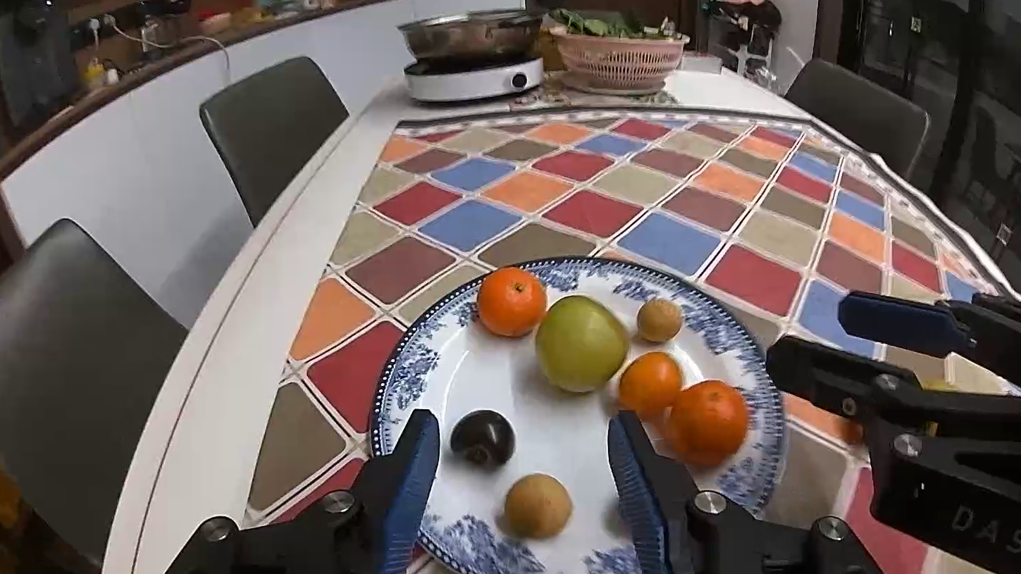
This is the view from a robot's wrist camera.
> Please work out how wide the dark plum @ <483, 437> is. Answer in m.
about 0.03 metres
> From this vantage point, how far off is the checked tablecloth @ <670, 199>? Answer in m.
about 0.38 metres
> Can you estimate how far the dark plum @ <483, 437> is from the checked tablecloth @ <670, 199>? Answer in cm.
about 30 centimetres
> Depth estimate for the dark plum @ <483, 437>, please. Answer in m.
about 0.19 metres
